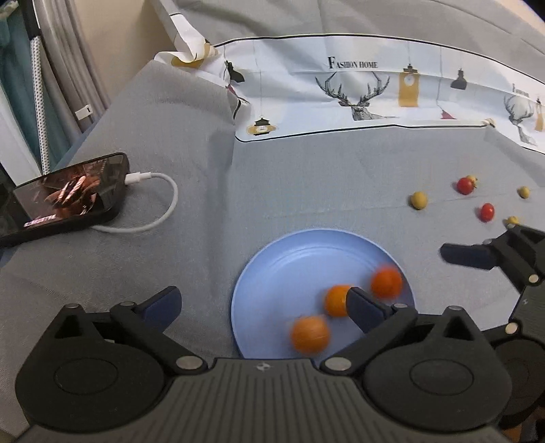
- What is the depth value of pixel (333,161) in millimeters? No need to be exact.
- approx. 427mm
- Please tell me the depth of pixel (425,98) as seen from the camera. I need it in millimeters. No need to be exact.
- approx. 509mm
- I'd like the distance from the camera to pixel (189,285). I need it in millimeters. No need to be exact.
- approx. 224mm
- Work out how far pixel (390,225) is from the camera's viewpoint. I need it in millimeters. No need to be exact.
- approx. 334mm
